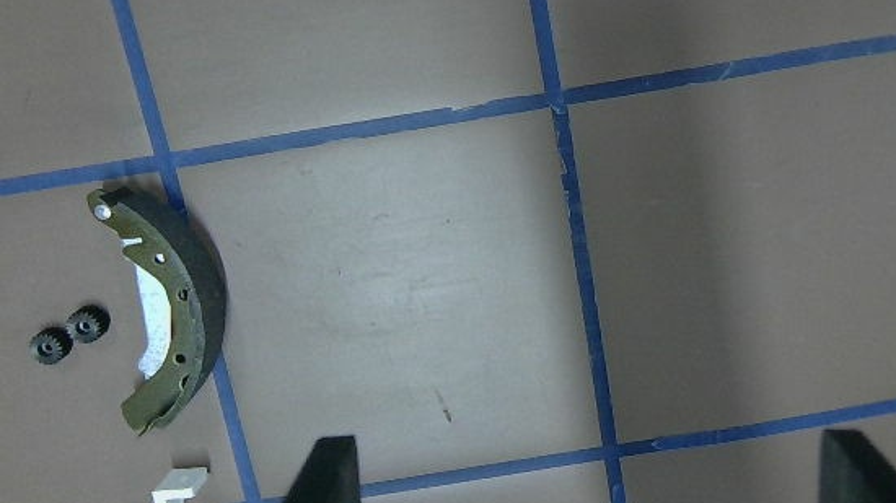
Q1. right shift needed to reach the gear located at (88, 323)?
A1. No.

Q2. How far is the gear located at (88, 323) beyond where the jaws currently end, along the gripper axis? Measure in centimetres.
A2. Around 30.1 cm to go.

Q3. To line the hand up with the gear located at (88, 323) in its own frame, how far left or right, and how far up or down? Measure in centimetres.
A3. Move the gripper 28.6 cm left and 6.7 cm down.

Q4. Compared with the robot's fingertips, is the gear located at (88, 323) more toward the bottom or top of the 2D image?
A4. The gear located at (88, 323) is closer to the top edge than the robot's fingertips.

